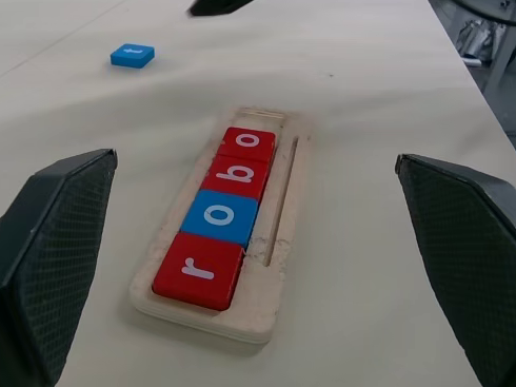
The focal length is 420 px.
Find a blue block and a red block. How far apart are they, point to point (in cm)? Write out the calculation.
Blue block: pixel (220, 216), depth ≈ 20.0 cm
Red block: pixel (199, 270), depth ≈ 17.3 cm
Difference across the image ≈ 2.0 cm
Depth difference = 20.0 − 17.3 = 2.7 cm
Straight-line distance = √(difference across the image² + depth difference²) = √(2.0² + 2.7²) = 3.4 cm
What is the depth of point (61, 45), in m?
0.419
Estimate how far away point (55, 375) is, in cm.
6.9
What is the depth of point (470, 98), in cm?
34.4
